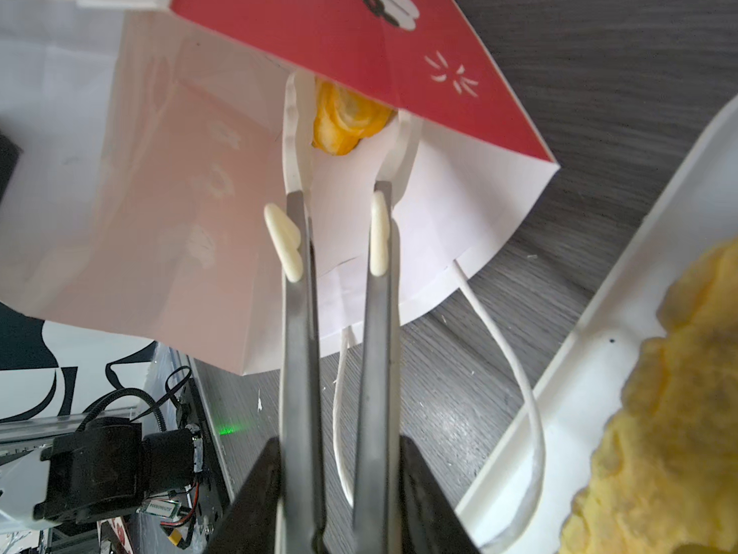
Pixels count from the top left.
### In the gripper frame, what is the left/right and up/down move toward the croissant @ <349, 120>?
right 0.9 centimeters, then up 6.5 centimeters

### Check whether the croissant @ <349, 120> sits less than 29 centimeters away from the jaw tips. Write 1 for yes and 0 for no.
1

